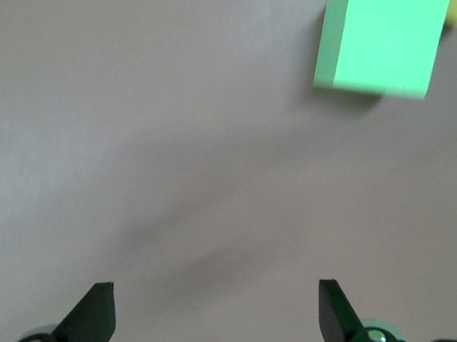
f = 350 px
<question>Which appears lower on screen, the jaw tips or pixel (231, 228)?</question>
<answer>The jaw tips.</answer>
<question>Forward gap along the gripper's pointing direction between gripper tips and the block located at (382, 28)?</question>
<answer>Approximately 66 millimeters.</answer>
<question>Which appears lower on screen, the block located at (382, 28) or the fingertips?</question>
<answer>The fingertips.</answer>
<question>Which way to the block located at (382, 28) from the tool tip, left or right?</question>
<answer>Right.</answer>
